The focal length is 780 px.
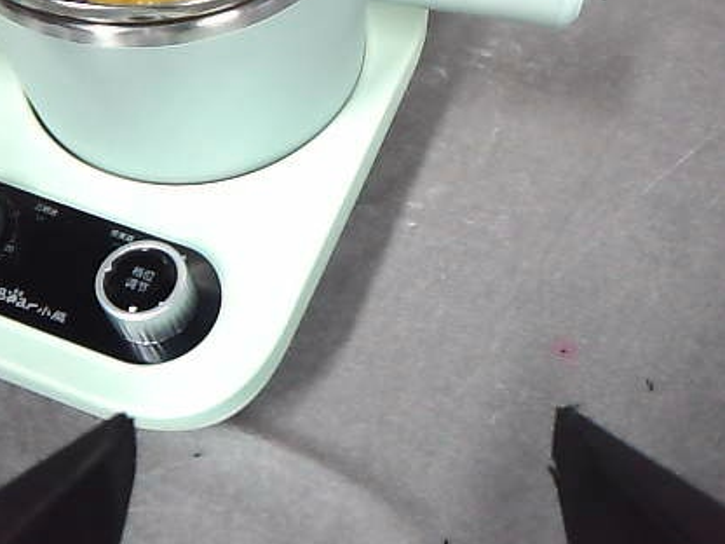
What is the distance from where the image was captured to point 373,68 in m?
0.349

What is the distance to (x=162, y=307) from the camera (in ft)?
0.895

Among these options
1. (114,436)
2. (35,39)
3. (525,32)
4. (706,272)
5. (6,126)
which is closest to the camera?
(114,436)

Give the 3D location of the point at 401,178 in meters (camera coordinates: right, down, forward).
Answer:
(0.019, -0.046, 0.388)

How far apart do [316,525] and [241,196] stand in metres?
0.134

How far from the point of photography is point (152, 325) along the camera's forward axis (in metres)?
0.275

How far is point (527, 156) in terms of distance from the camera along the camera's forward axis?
39.5cm

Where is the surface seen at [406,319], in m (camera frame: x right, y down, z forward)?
(0.020, 0.021, 0.352)

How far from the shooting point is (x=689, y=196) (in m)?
0.384

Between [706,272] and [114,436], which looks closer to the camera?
[114,436]

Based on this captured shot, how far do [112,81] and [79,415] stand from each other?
0.145 metres

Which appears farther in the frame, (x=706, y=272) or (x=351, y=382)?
(x=706, y=272)

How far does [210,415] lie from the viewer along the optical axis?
0.281 metres

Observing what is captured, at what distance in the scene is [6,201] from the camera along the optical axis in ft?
1.025

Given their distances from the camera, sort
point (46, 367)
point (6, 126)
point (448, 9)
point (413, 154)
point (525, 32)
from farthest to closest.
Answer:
point (525, 32) → point (413, 154) → point (6, 126) → point (448, 9) → point (46, 367)

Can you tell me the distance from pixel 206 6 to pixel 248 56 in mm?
28

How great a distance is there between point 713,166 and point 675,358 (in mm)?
108

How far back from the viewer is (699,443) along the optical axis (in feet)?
1.077

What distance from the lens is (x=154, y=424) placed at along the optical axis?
281 mm

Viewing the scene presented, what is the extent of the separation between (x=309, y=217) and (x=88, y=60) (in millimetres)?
102

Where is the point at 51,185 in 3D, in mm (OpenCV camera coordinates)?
(-128, -36, 319)

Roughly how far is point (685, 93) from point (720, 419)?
0.575 feet
